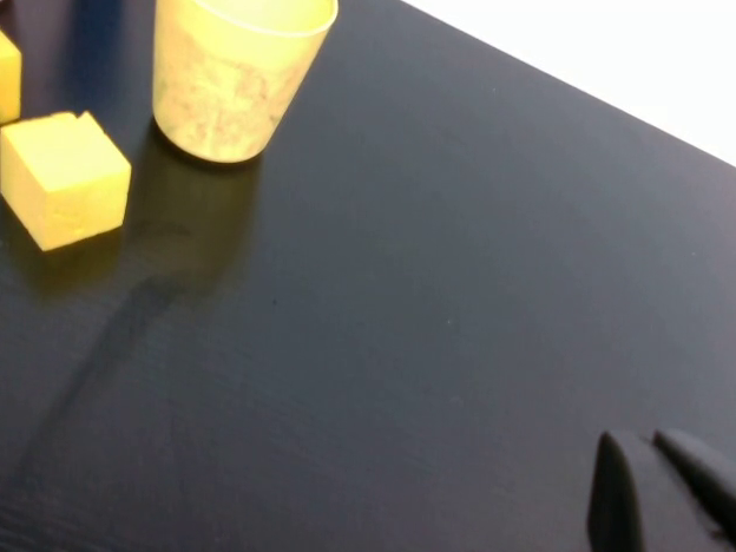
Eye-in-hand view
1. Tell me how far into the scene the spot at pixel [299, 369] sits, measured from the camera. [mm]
Approximately 299 mm.
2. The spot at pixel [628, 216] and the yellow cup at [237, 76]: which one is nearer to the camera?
The yellow cup at [237, 76].
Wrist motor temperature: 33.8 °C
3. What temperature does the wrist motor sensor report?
33.8 °C
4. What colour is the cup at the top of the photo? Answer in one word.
Yellow
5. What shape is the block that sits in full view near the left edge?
A cube
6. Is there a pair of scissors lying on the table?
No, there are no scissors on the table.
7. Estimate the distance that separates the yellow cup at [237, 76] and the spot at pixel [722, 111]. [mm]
Approximately 468 mm.
